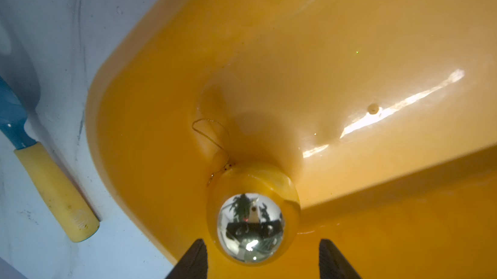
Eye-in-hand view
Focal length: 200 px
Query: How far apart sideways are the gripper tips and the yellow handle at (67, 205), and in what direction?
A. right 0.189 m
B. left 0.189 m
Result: B. left 0.189 m
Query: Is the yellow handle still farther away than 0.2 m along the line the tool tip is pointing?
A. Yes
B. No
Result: B. No
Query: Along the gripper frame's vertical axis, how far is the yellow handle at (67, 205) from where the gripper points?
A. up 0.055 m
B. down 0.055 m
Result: B. down 0.055 m
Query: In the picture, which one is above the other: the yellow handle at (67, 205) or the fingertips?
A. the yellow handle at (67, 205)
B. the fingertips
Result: A. the yellow handle at (67, 205)
